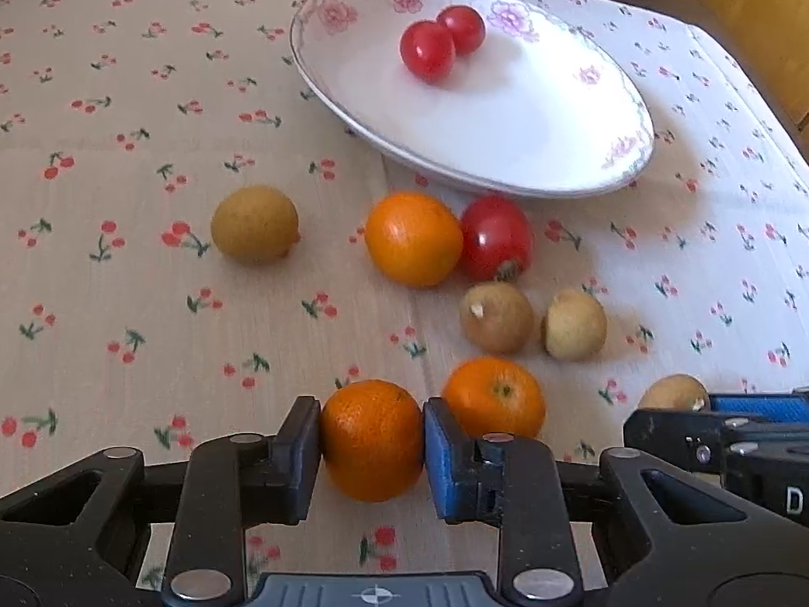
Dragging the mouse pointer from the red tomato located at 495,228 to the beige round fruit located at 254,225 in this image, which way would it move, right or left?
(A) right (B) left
B
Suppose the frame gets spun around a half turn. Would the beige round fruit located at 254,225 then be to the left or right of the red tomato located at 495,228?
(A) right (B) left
A
